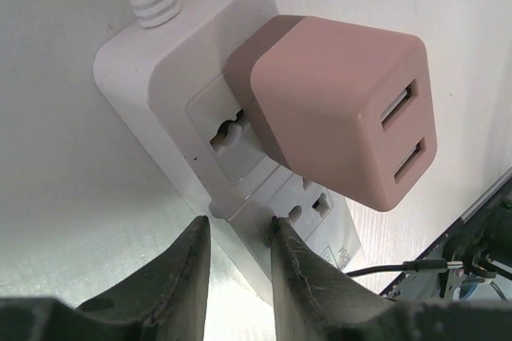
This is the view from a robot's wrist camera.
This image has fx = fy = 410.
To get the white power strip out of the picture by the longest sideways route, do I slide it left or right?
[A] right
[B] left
A
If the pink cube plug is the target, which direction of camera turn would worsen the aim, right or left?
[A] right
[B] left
B
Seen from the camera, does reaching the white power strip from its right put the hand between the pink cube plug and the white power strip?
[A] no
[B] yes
B
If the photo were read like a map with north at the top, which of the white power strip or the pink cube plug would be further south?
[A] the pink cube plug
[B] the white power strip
A
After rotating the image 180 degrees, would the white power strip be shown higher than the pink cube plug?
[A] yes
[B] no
B
